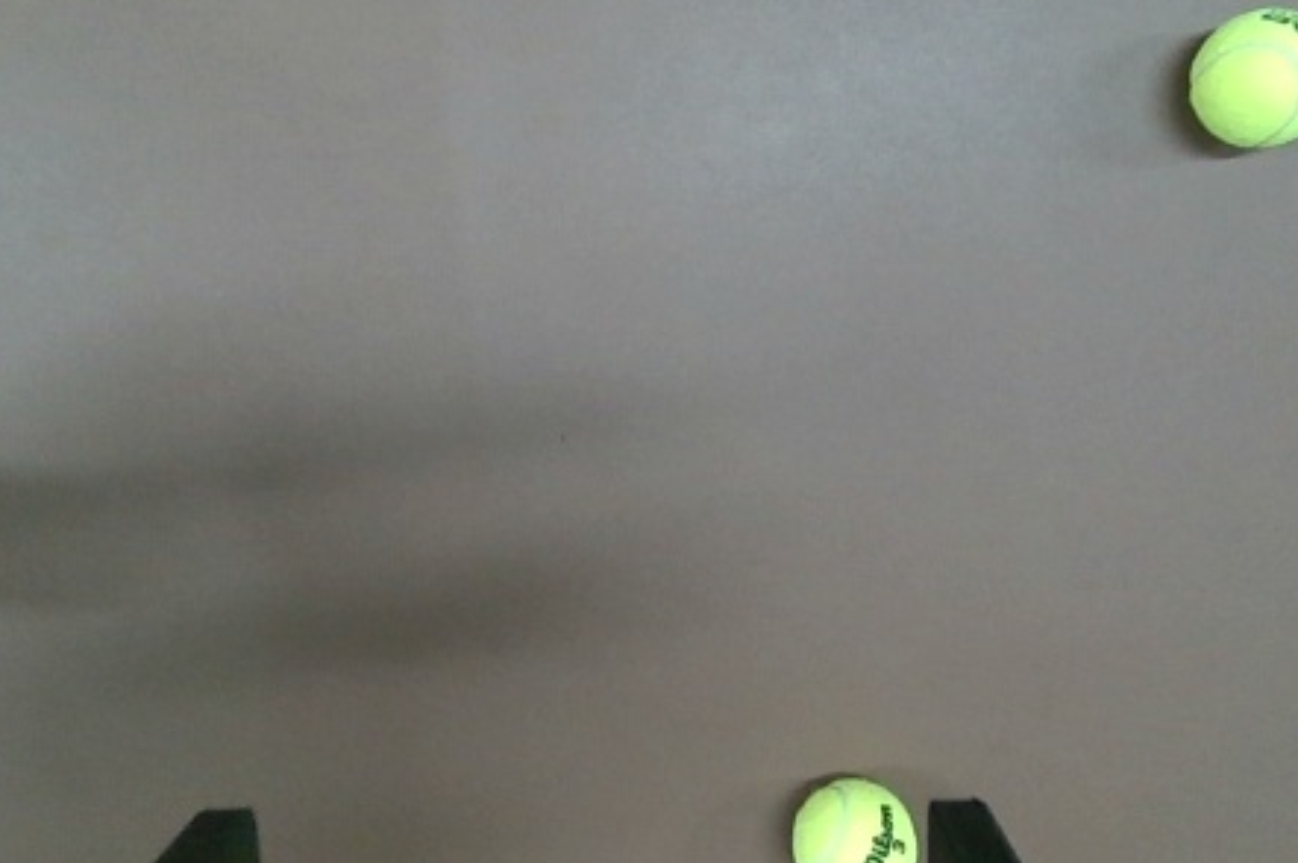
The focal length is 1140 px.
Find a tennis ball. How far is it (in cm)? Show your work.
Pixel: (1267, 71)
Edge pixels: (1265, 10), (1265, 145)
Apparent size = 145 - 10 = 135 px
Real size ≈ 6.4 cm
Depth = focal length · real size / apparent size = 1140 · 6.4 / 135 = 54.0 cm
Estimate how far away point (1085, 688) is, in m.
0.648
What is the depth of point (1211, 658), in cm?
64.5
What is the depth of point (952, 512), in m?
0.631
